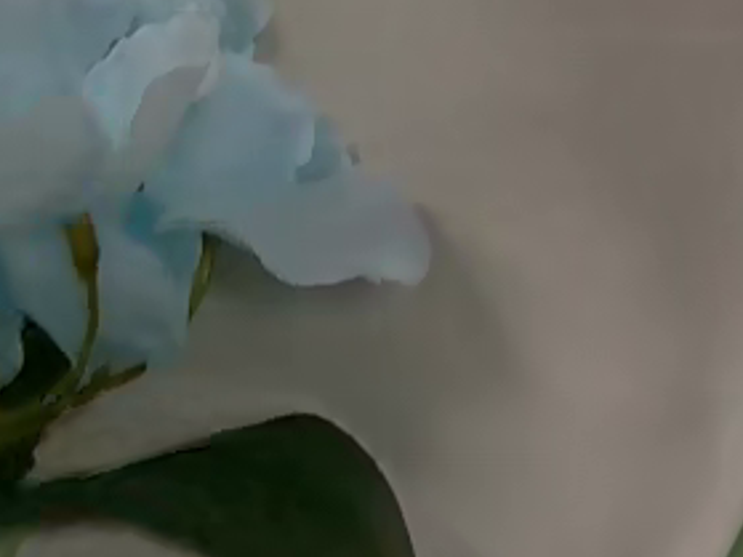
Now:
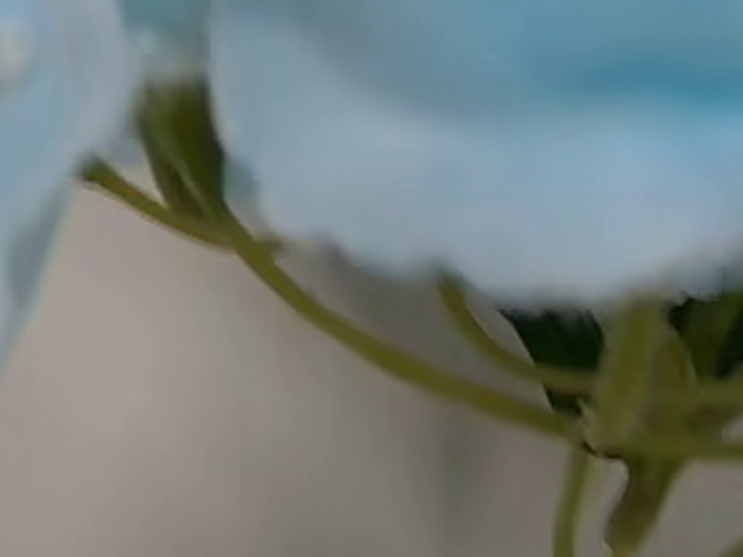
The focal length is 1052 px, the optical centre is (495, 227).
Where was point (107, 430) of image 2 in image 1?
out of view
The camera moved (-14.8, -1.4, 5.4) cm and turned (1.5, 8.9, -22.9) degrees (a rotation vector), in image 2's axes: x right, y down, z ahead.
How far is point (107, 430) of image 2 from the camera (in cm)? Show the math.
Match in image 1: out of view, so can't triangulate
Depth by eye ≈ 14.5 cm
